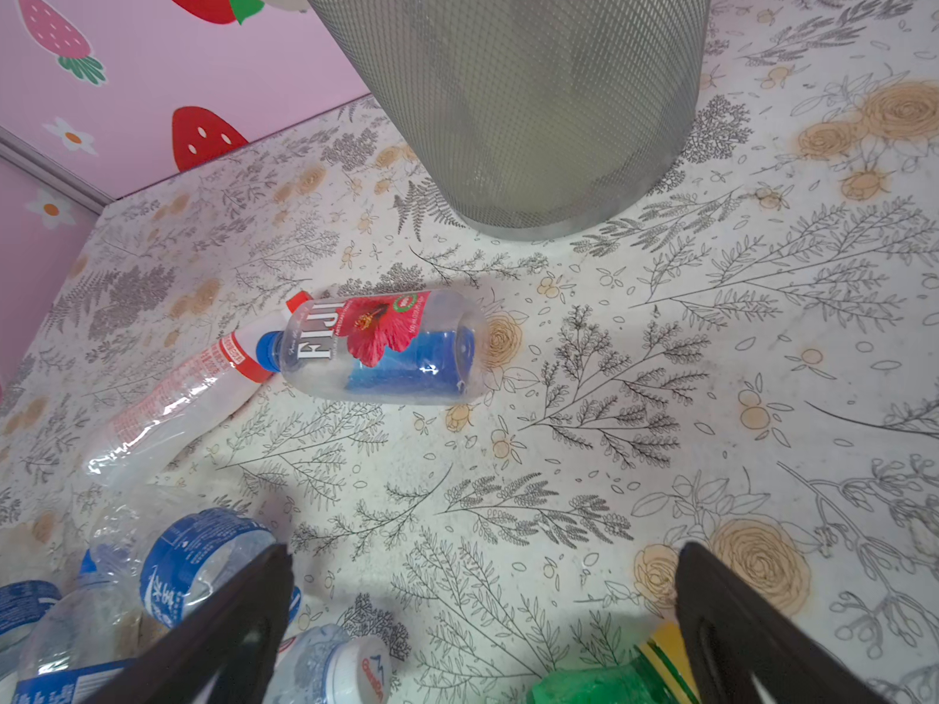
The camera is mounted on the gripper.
> how far is the yellow cap at pixel (664, 649) off the gripper centerline, left or right?
Should be 74 millimetres to the right.
> What vertical offset, in the gripper frame, lies between the yellow cap at pixel (664, 649) and the gripper's approach axis?
The yellow cap at pixel (664, 649) is 90 millimetres down.
> The Fiji bottle at pixel (394, 348) sits on which side of the fingers, left or right?
The answer is left.
> How far is the yellow cap at pixel (664, 649) beyond where the jaws currently end, along the gripper axis?
Around 32 millimetres to go.
> How far ahead of the fingertips, along the approach axis, is the Fiji bottle at pixel (394, 348)?
About 141 millimetres.
